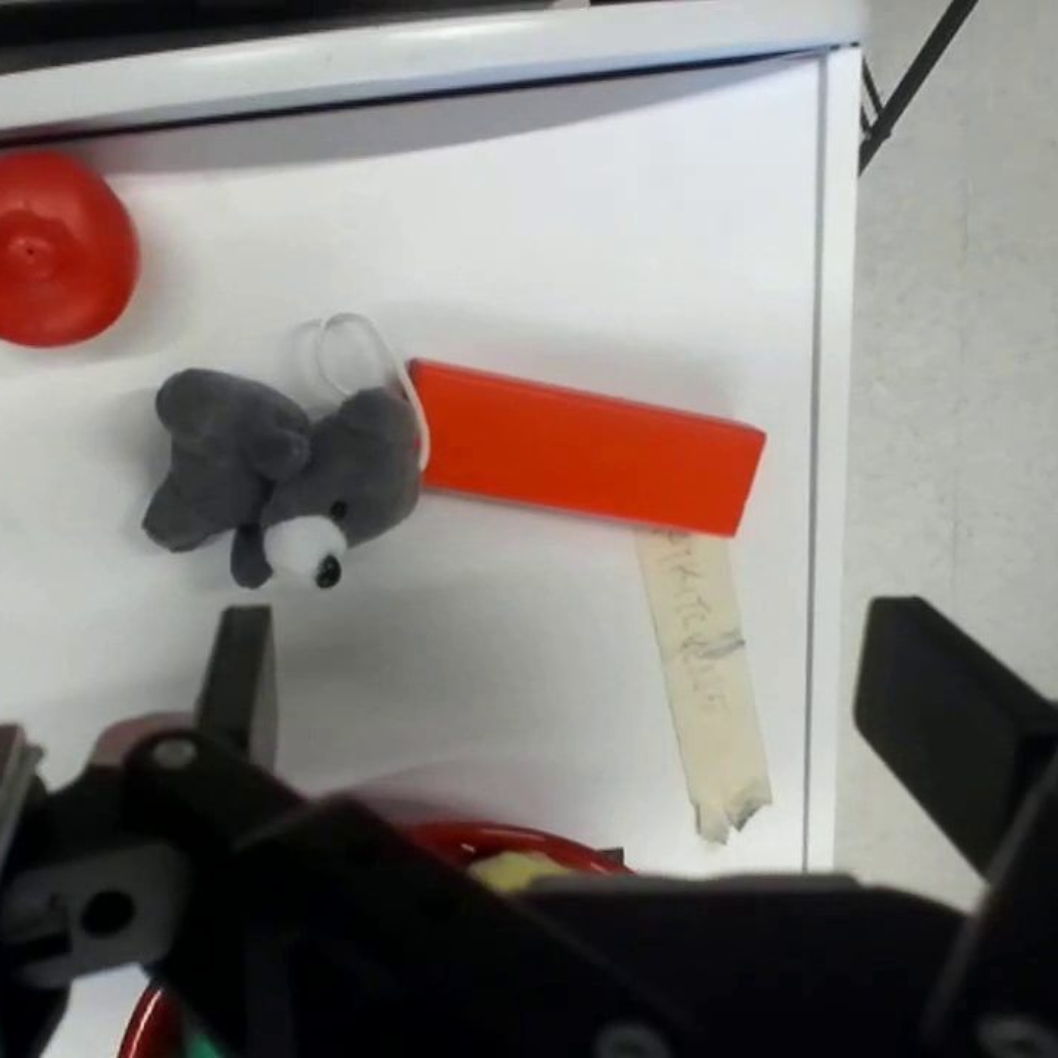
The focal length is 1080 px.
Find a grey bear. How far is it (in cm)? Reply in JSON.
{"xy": [225, 451], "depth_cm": 24.0}
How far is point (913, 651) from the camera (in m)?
0.15
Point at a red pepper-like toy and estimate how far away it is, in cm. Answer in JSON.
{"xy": [34, 252], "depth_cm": 21.0}
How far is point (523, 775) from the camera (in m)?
0.31
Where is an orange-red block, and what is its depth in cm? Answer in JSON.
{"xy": [585, 445], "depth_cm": 26.6}
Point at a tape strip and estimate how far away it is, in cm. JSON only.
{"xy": [703, 675], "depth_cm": 30.4}
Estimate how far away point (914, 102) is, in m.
1.07
